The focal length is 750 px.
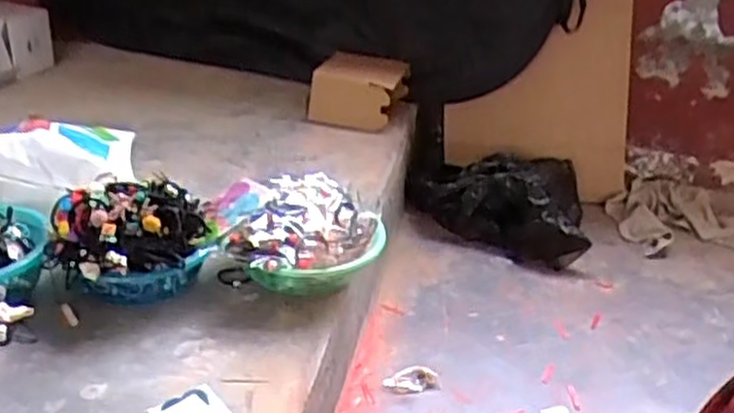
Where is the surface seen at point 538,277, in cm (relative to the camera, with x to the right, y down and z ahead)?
(34.7, 14.5, 152.1)

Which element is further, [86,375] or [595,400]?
[595,400]

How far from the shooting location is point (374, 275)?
4.713ft

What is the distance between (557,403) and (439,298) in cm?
32.9

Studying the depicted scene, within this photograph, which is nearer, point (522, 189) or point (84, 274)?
point (84, 274)

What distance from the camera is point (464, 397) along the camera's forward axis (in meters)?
1.199

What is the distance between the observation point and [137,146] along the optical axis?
153.8 cm

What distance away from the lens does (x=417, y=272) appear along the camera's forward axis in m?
1.508

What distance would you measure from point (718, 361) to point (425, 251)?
584mm

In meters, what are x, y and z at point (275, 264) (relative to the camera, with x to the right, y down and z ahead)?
(-0.123, 0.078, 1.009)

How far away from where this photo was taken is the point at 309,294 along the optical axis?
1073 millimetres

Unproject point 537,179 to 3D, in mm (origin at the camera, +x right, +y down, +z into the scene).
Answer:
(359, -56, 1583)

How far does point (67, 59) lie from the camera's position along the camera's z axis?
213.2 cm

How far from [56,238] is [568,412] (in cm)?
80.6

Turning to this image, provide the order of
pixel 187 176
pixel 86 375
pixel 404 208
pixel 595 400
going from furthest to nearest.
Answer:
pixel 404 208 > pixel 187 176 > pixel 595 400 > pixel 86 375

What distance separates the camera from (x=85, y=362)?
934 mm

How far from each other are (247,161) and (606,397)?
0.813 meters

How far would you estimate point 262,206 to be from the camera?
3.540 feet

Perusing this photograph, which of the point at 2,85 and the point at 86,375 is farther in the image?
the point at 2,85

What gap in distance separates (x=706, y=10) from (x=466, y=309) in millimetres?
941

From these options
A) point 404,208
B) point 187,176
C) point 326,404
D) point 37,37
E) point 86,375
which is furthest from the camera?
point 37,37

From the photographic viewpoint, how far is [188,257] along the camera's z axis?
1012 millimetres

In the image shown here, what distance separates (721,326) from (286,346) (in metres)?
0.894
